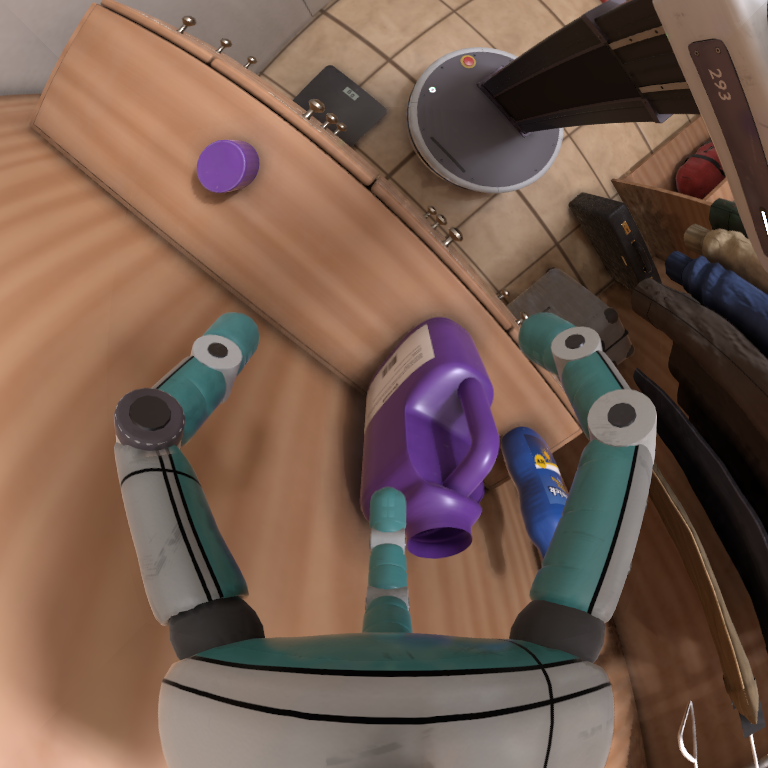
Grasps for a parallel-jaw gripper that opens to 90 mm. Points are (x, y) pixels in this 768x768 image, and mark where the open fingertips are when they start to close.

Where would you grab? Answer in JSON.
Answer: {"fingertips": [[232, 199], [233, 131]]}

